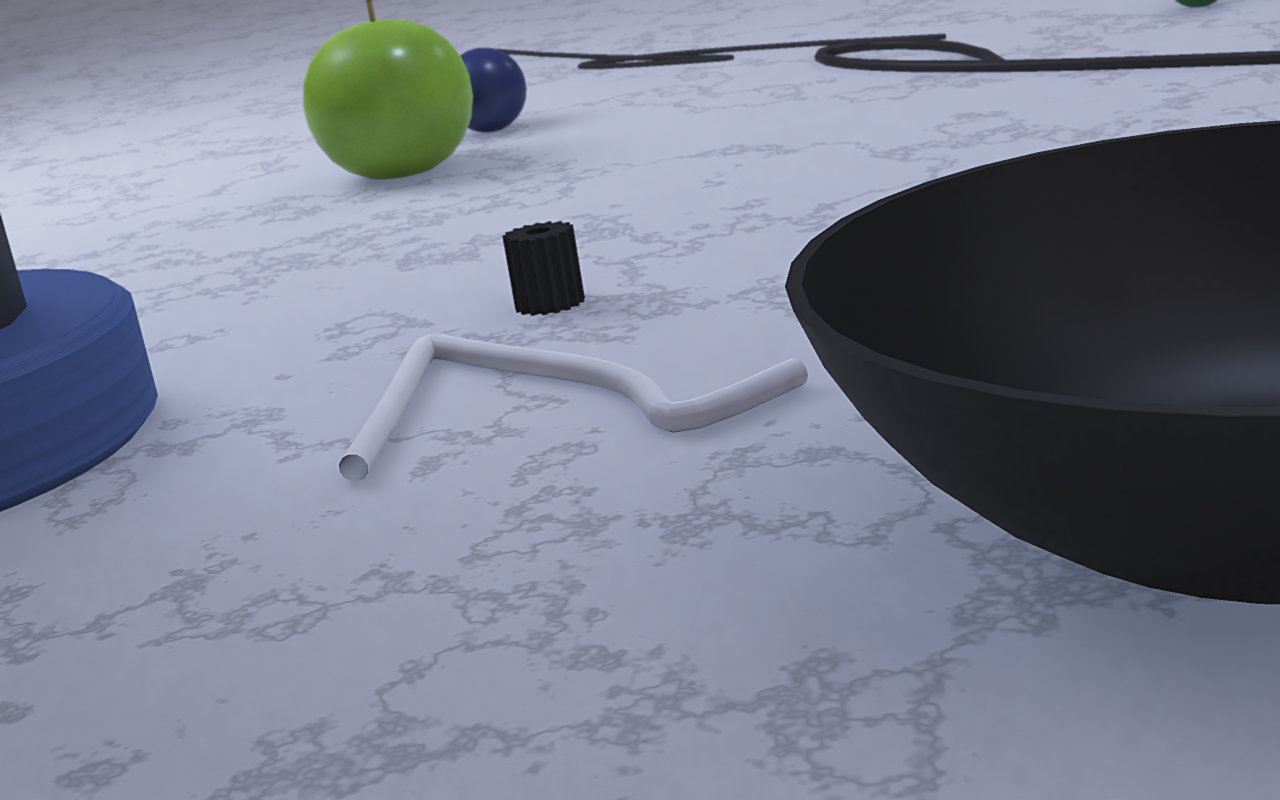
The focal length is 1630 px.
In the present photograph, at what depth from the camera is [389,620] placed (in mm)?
307

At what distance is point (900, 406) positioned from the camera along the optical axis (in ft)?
0.82

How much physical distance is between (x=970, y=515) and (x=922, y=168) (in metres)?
0.29

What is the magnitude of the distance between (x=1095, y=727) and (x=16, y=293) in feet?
1.00

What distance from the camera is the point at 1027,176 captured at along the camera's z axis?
0.36 metres

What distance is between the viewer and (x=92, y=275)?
1.503 ft

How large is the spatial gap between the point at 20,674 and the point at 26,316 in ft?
0.47

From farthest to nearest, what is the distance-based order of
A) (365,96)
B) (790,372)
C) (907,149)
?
(365,96), (907,149), (790,372)

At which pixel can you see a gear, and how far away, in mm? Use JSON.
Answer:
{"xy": [544, 268], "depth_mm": 478}

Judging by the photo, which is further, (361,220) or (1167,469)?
(361,220)

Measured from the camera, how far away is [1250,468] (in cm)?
21.5

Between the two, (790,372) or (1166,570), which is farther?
(790,372)

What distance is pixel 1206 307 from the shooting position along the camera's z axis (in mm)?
351

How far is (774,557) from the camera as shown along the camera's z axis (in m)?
0.31

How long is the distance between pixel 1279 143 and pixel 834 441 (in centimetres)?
11.5

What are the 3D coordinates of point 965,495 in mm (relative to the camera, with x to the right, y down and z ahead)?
(52, 15, 261)

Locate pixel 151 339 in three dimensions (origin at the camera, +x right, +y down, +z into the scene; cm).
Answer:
(-15.5, -1.9, 51.9)

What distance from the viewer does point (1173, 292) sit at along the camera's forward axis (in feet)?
1.16
